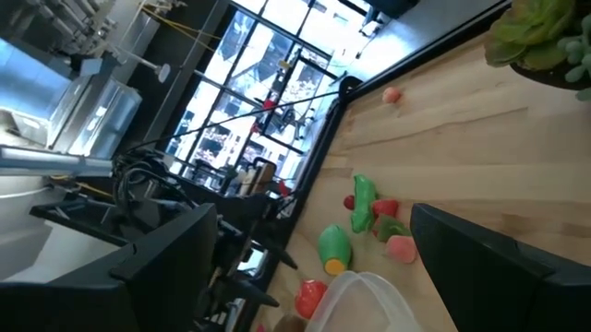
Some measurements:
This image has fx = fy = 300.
Q1. Is it false that the green pod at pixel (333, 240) is closer to the camera than the potted green plant?
A1. Yes.

Q2. If the potted green plant and the green pod were swept rightward together in the camera's view, which of the potted green plant or the green pod would be at the back, liable to be bumped from behind?
A2. The green pod.

Q3. If the green pod were nudged slightly to the left from the camera's view, would the green pod and the potted green plant end up further apart or closer together?
A3. Further apart.

